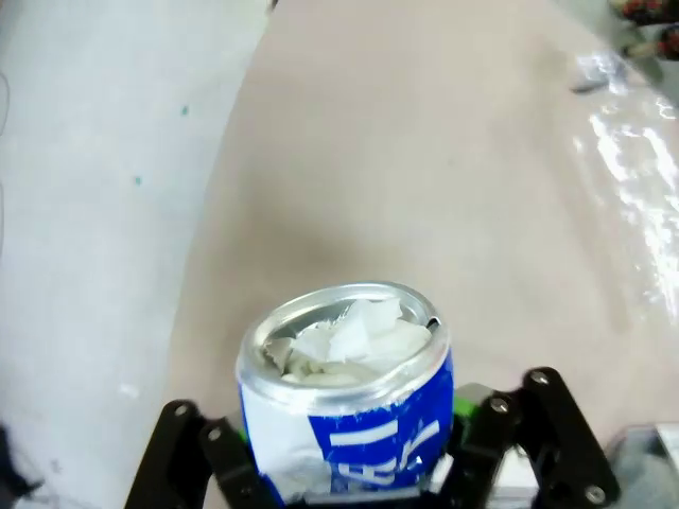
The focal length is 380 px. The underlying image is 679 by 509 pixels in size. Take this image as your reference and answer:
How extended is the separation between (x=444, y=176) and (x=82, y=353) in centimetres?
135.0

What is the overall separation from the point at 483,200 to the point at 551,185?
5.5 cm

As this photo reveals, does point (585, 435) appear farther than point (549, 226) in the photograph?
No

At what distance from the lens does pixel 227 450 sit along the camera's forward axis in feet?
0.294

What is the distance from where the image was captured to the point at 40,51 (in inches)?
32.76

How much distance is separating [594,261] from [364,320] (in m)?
0.235

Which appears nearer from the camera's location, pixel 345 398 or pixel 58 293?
pixel 345 398

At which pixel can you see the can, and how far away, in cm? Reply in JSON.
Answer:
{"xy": [345, 407], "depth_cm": 8.1}

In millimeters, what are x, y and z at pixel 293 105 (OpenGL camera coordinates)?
(-26, 86, -199)

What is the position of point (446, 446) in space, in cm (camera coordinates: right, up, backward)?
(2.9, -5.2, -9.6)

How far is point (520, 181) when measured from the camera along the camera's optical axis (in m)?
0.225

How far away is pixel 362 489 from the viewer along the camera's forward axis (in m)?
0.084

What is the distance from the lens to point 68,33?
2.752 ft

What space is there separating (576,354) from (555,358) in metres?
0.024

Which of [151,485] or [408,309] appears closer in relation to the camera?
[151,485]

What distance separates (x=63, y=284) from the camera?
1033mm

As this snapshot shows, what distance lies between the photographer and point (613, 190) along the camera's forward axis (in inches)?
9.24

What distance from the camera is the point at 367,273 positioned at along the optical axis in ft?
0.744
